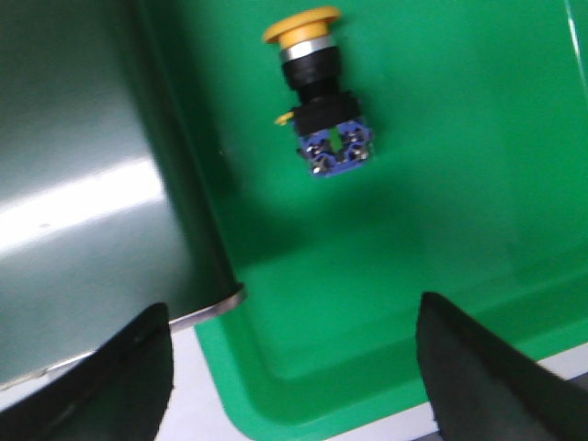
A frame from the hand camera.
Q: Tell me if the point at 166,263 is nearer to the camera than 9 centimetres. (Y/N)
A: N.
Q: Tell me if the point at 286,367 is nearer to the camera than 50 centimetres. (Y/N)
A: Y.
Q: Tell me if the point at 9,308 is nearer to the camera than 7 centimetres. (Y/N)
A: N.
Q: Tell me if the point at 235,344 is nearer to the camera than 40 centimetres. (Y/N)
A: Y.
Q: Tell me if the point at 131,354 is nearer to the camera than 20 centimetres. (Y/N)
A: Y.
